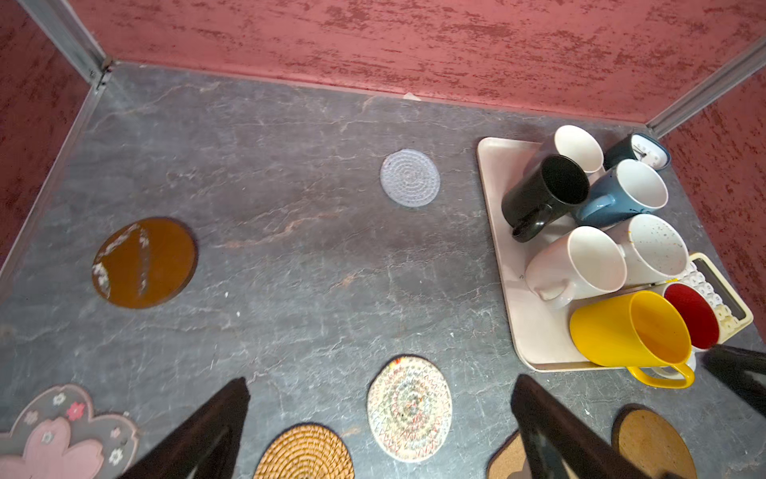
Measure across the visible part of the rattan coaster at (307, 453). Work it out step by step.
Real span ≈ 8.9 cm
Endpoints: (266, 451), (348, 451)
Span in the image = 348 − 266 = 82 px
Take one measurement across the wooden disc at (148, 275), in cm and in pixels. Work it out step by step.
Real span ≈ 11.1 cm
Endpoints: (128, 225), (160, 303)
Span in the image = √((160 − 128)² + (303 − 225)²) = 84 px
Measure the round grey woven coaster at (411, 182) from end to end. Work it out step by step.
Real span ≈ 10.3 cm
Endpoints: (383, 164), (438, 191)
Span in the image = √((438 − 383)² + (191 − 164)²) = 61 px
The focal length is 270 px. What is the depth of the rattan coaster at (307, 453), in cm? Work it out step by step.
Distance = focal length × real span ÷ span in the image = 270 × 8.9 ÷ 82 = 29.3 cm
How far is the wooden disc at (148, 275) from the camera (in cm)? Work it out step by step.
Distance = focal length × real span ÷ span in the image = 270 × 11.1 ÷ 84 = 35.7 cm
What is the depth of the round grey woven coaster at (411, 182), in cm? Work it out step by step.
Distance = focal length × real span ÷ span in the image = 270 × 10.3 ÷ 61 = 45.6 cm
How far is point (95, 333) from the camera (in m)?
0.311
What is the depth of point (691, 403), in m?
0.397
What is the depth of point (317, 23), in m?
0.441
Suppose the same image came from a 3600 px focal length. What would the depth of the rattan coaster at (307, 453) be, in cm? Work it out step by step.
Distance = focal length × real span ÷ span in the image = 3600 × 8.9 ÷ 82 = 390.7 cm
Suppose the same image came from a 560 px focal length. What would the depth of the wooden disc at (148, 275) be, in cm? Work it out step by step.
Distance = focal length × real span ÷ span in the image = 560 × 11.1 ÷ 84 = 74.0 cm
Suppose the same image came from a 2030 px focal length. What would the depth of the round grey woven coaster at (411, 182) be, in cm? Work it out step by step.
Distance = focal length × real span ÷ span in the image = 2030 × 10.3 ÷ 61 = 342.8 cm
